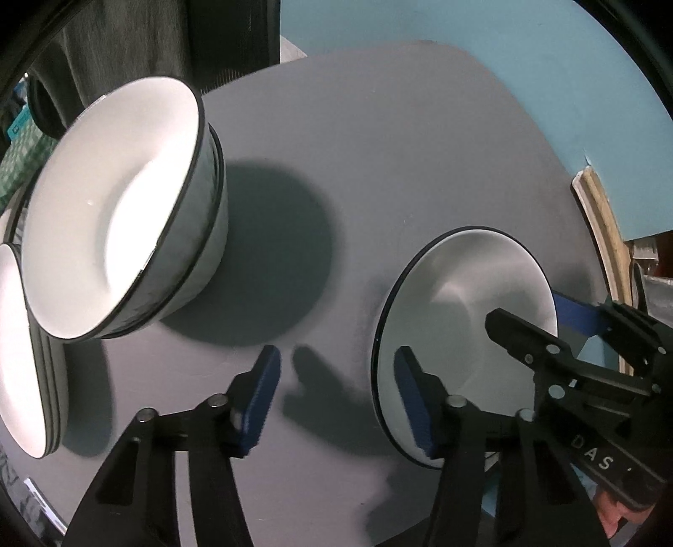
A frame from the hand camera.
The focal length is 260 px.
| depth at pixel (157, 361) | 12.4 cm |
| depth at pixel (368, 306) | 14.7 cm |
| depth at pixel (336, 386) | 13.9 cm |
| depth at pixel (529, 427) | 5.6 cm |
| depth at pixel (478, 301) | 14.6 cm |
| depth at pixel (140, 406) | 11.8 cm |
